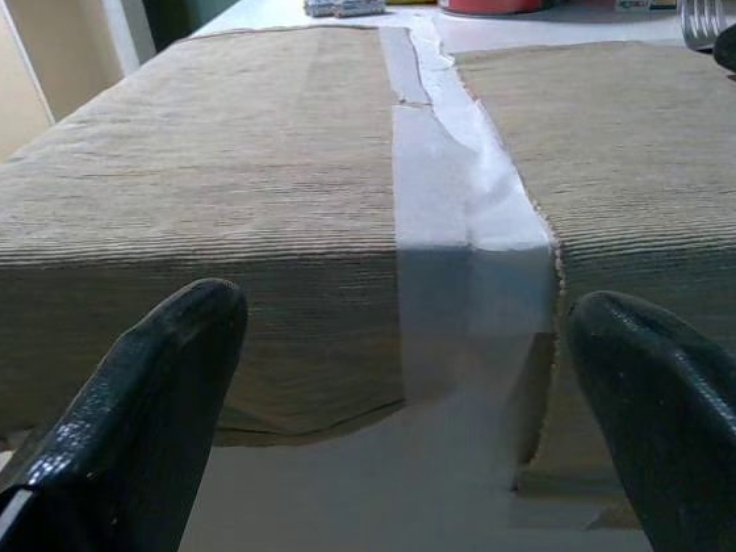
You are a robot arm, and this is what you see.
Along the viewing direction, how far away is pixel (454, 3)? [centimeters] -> 44.6 cm
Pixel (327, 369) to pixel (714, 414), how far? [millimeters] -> 137 mm
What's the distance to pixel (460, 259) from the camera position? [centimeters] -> 16.1 cm
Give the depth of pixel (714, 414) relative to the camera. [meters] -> 0.064 m
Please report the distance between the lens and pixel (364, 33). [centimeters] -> 40.2 cm
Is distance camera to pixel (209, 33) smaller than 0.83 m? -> Yes
